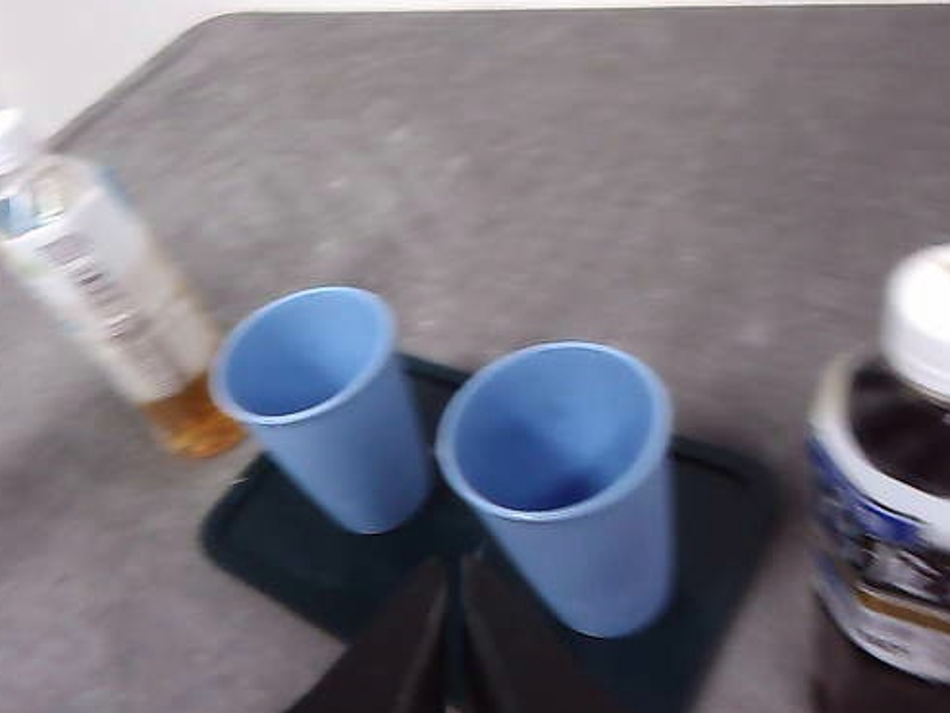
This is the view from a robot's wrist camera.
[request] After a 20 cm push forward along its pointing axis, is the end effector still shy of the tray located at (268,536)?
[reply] yes
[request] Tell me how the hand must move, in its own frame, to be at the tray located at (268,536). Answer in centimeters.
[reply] left by 9.5 cm / down by 17.1 cm / forward by 29.2 cm
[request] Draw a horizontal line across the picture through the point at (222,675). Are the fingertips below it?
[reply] no
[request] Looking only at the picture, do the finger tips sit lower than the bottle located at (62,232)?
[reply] yes
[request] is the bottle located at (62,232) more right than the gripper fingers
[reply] no
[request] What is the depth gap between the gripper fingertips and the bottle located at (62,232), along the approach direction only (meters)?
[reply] around 0.290 m
